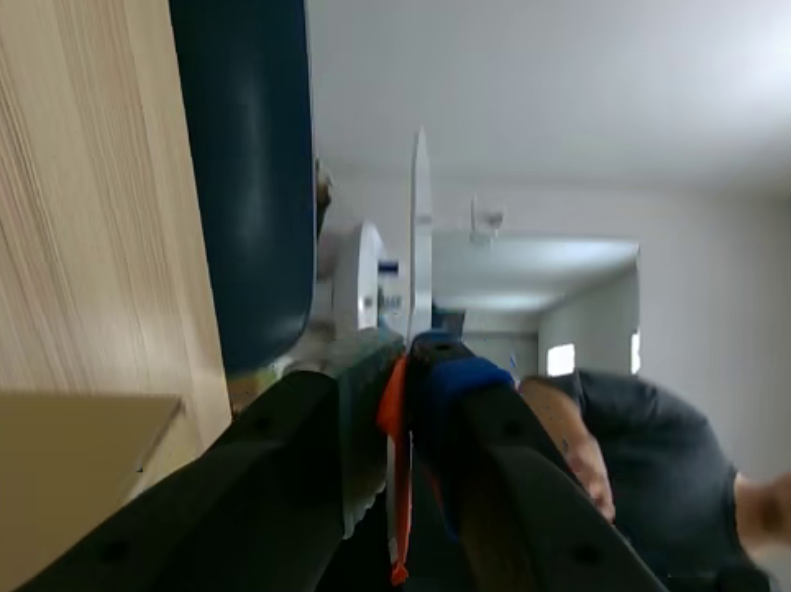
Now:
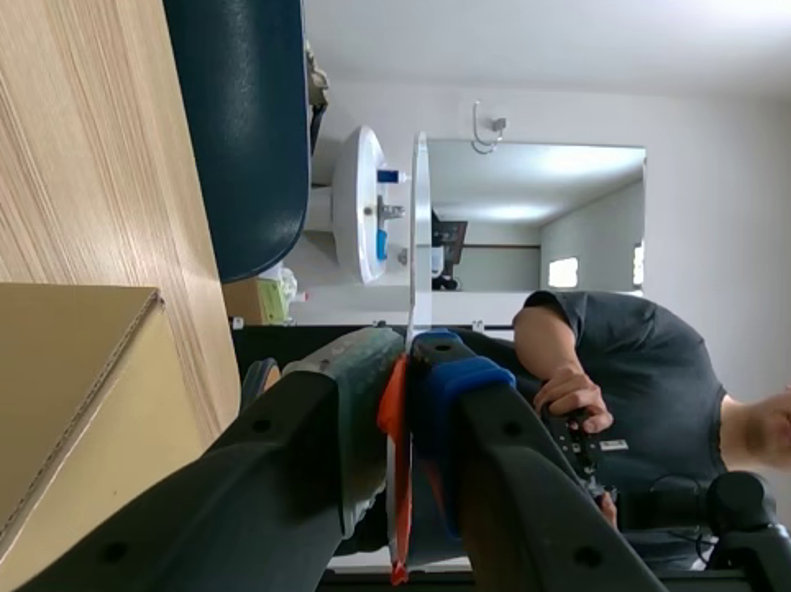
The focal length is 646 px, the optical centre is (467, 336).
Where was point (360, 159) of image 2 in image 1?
[361, 252]
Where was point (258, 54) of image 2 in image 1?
[271, 166]
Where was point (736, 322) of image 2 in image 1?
[734, 410]
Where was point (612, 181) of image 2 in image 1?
[607, 272]
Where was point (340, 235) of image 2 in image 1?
[341, 324]
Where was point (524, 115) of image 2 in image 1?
[521, 210]
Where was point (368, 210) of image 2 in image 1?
[369, 300]
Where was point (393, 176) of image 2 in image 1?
[393, 267]
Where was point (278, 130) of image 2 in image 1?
[287, 234]
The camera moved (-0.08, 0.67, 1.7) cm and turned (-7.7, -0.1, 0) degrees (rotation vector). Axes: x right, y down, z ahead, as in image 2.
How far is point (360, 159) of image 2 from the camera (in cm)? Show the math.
Same point in image 1: (361, 252)
Lens distortion: small
Without the rotation = (361, 252) rotated by (7.7, 0.1, 0) degrees = (359, 162)
Parallax in y = 162 - 159 = 3 px, too small to triangulate
Estimated depth ≈ 221.6 cm
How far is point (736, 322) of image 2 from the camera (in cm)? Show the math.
Same point in image 1: (734, 410)
Lens distortion: small
Without the rotation = (734, 410) rotated by (7.7, 0.1, 0) degrees = (734, 323)
Parallax in x = 734 - 736 = -2 px, too small to triangulate
Estimated depth ≈ 264.9 cm
